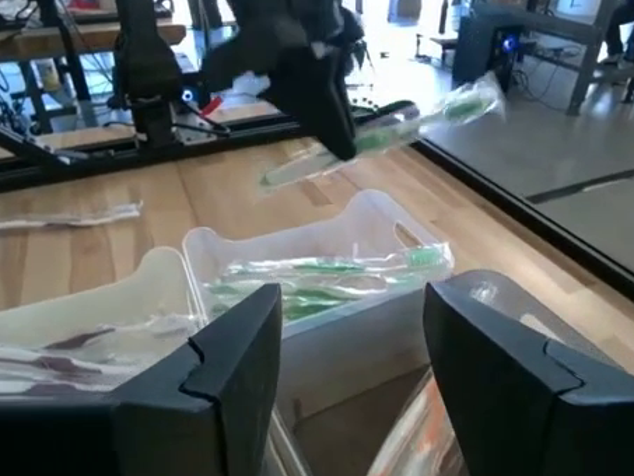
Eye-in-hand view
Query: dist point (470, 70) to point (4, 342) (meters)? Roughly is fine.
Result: Looks like 3.62 meters.
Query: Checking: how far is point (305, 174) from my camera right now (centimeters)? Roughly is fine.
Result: That's 36 centimeters.
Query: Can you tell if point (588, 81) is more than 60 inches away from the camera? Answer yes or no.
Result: Yes.
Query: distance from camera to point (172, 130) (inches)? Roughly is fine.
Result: Estimated at 27 inches.
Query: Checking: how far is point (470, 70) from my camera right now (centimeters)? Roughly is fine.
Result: I'd say 340 centimeters.
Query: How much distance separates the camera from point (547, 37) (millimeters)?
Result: Around 3185 millimeters.
